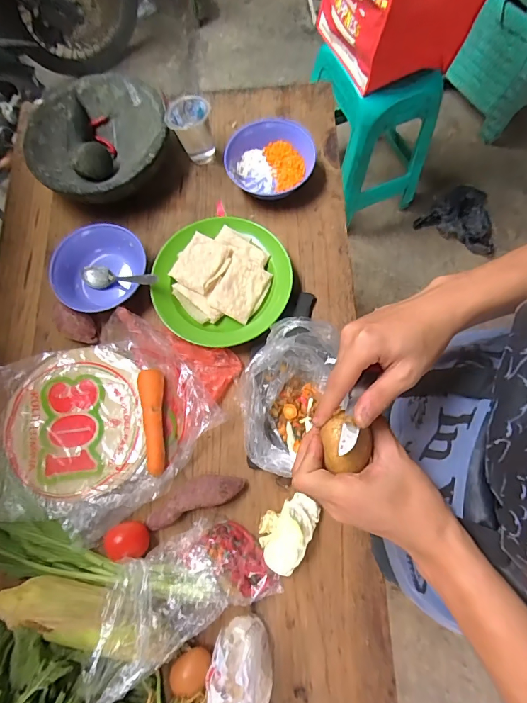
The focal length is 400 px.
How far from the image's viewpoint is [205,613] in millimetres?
469

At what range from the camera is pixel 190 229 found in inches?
26.13

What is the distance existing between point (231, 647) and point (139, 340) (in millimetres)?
428

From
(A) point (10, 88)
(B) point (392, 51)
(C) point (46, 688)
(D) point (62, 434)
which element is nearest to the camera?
(C) point (46, 688)

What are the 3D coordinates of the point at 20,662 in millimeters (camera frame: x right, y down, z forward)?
(-278, 357, 457)

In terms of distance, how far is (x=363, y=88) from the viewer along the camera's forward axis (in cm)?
119.5

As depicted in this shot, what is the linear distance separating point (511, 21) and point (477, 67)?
0.18 metres

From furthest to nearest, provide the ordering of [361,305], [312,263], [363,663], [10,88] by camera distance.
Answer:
1. [10,88]
2. [361,305]
3. [312,263]
4. [363,663]

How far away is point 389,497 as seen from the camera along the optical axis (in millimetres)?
306

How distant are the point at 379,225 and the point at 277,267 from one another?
133.1cm

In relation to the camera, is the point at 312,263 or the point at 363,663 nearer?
the point at 363,663

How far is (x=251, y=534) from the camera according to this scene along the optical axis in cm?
53.9

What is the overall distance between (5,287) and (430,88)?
1262 millimetres

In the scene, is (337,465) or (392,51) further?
(392,51)

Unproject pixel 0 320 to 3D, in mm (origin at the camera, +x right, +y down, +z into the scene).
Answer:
(-460, -54, 695)

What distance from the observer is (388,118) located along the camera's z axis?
4.092ft

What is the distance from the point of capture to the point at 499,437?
0.27m

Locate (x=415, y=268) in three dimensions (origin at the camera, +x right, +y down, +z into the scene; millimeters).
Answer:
(657, -360, 1721)

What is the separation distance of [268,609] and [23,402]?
46.9cm

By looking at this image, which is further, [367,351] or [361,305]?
[361,305]

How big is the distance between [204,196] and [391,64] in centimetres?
82.7

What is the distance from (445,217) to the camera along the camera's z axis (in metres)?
1.67

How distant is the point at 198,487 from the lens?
531 millimetres
